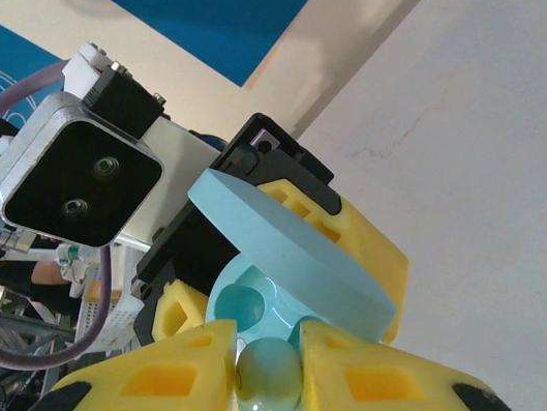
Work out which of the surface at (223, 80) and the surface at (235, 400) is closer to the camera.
The surface at (235, 400).
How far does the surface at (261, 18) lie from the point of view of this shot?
Approx. 65.6 cm.
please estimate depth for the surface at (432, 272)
Approx. 44.0 cm.
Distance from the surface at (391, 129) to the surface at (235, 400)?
Approx. 53.4 cm.
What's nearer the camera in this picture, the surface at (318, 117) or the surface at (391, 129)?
The surface at (391, 129).
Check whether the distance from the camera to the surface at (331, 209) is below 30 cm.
Yes.
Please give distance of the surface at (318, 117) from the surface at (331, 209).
Approx. 61.7 cm.
